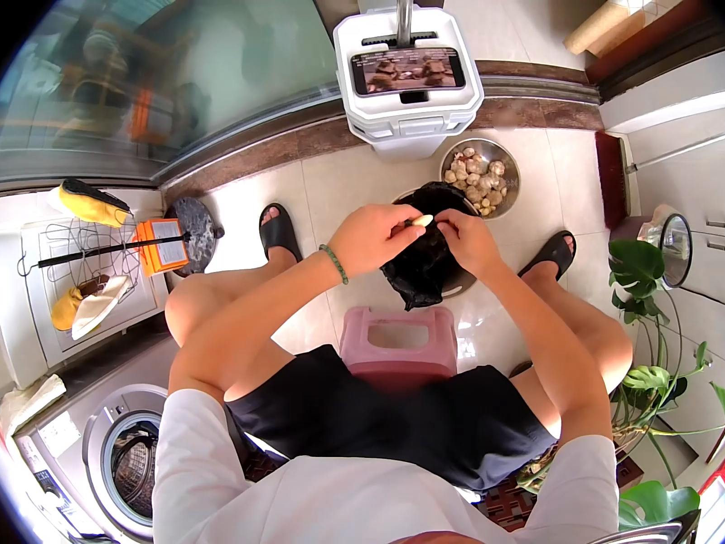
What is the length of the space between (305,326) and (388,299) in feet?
0.95

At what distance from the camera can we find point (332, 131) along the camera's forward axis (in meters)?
0.77

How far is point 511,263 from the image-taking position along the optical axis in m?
0.72

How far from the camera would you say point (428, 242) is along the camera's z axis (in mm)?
804

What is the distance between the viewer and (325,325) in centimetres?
88.5

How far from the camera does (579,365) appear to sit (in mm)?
265

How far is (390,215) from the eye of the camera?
1.093ft

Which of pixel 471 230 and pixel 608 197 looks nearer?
pixel 471 230

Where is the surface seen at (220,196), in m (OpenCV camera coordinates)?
(-0.503, -0.268, 0.867)

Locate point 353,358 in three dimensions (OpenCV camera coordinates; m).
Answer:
(-0.021, 0.193, 0.606)

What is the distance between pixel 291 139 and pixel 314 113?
0.11 m

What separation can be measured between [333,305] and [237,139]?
0.63 metres

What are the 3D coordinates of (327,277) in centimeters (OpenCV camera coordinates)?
(-4.1, 0.6, 32.7)

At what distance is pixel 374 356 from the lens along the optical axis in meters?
0.61

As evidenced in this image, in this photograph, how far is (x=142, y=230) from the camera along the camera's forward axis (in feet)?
2.32

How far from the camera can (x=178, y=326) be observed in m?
0.34

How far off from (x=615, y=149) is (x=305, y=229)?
43.20 inches

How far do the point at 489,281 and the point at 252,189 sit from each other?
78.2 cm

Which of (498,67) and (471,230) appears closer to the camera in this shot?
(471,230)

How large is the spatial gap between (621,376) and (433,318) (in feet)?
1.74
